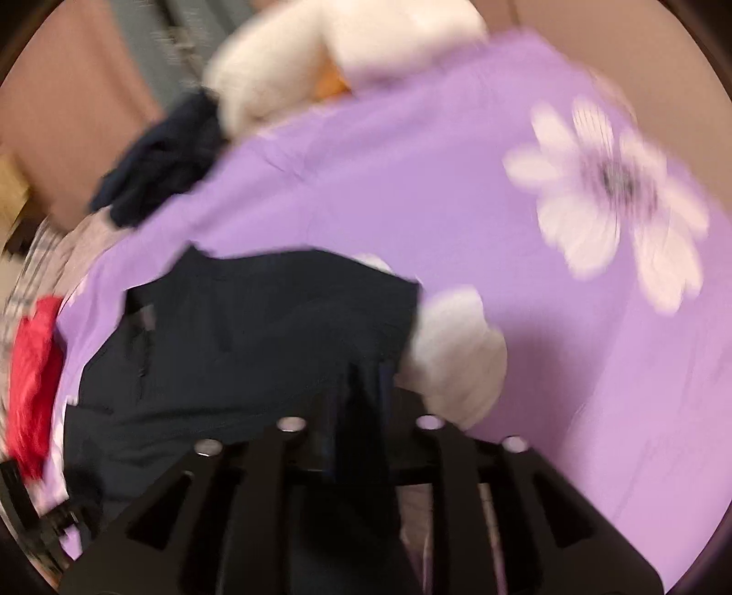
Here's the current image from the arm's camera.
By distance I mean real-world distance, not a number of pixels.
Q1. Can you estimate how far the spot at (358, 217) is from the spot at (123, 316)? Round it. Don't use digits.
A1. Thirty-five centimetres

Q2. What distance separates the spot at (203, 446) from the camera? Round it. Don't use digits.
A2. Six centimetres

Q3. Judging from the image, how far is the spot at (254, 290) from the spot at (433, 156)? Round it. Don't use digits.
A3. Twenty-two centimetres

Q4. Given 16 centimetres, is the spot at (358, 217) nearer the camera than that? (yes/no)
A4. No

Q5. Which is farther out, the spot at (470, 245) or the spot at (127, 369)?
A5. The spot at (127, 369)

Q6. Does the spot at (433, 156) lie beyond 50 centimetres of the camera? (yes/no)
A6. No

